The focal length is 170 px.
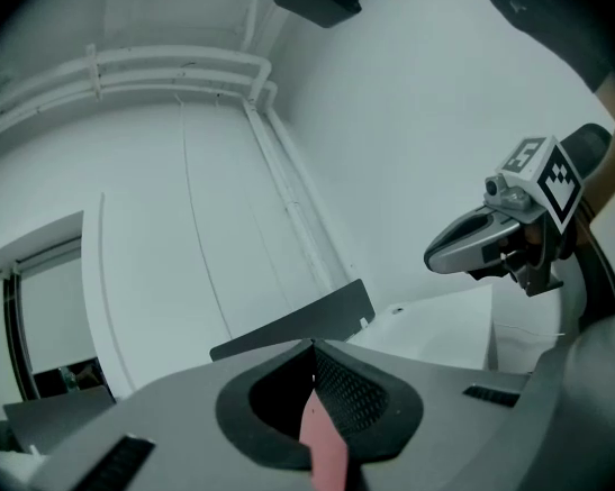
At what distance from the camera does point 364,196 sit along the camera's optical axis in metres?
1.02

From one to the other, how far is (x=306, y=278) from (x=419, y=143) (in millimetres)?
956

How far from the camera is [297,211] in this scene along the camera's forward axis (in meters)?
0.96

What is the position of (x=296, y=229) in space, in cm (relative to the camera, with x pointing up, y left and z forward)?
(9.0, 6.4, 96.5)

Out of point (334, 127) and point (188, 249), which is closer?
point (188, 249)

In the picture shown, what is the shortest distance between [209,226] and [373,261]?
0.94 meters

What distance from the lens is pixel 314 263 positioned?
0.88 meters

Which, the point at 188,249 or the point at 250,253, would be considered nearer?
the point at 188,249

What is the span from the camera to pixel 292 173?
118.0 centimetres

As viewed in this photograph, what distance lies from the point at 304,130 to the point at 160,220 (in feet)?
4.24

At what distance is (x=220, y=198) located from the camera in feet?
2.79

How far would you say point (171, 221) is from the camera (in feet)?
2.21

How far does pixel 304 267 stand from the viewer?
3.063 feet

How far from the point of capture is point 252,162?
1060 millimetres

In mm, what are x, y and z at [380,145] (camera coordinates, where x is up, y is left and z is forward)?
(605, -431, 894)

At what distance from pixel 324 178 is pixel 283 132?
0.52m

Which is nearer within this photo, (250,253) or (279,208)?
(250,253)
